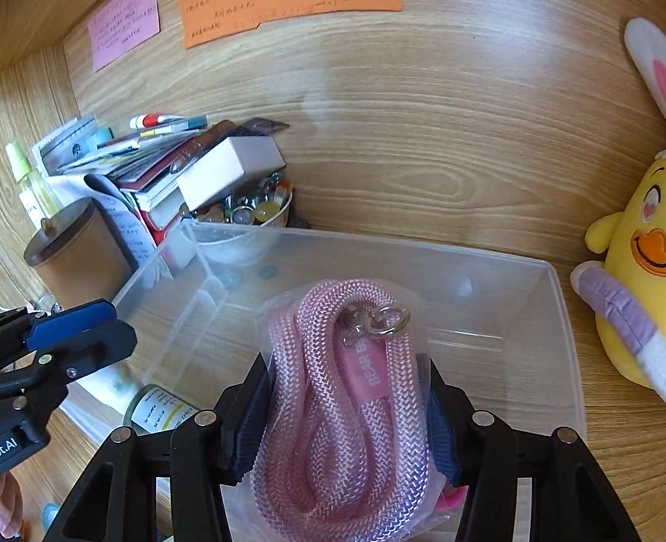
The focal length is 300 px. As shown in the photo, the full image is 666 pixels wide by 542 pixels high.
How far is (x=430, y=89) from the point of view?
0.632ft

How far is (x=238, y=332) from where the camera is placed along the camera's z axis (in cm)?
22.3

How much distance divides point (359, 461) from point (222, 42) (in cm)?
32.1

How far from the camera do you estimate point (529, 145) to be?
0.189m

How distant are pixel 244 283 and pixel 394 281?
0.125 metres

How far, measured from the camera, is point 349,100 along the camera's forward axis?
8.67 inches

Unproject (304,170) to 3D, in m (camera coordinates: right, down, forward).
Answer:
(-0.028, -0.097, 0.278)

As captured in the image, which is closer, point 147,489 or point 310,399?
point 147,489

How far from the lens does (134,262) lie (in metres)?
0.274

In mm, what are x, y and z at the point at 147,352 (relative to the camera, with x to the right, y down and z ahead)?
(-159, 67, 214)

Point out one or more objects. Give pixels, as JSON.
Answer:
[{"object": "bagged pink rope", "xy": [342, 416]}, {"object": "clear bin", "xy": [559, 334]}]

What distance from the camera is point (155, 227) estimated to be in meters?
0.242

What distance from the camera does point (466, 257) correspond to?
0.156 m

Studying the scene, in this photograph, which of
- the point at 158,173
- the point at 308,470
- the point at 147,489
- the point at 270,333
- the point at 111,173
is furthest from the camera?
the point at 158,173

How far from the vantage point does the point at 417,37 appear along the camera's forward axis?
0.166m

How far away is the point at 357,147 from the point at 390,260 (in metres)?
0.126

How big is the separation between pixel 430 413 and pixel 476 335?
0.129 m

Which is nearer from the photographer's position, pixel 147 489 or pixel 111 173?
pixel 147 489
